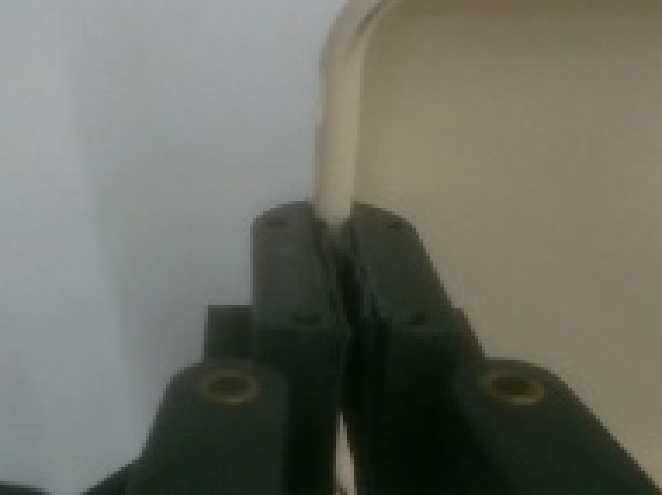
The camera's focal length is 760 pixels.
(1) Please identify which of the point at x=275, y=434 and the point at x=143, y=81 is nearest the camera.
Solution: the point at x=275, y=434
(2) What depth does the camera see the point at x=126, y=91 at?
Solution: 16.6 cm
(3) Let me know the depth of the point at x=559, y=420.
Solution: 6.9 cm
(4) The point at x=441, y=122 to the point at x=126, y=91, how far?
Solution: 7.4 cm
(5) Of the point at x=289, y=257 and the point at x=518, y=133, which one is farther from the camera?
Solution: the point at x=518, y=133
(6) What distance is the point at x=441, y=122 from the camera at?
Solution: 13.3 cm
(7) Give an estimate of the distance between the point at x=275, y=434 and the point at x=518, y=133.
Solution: 8.7 cm
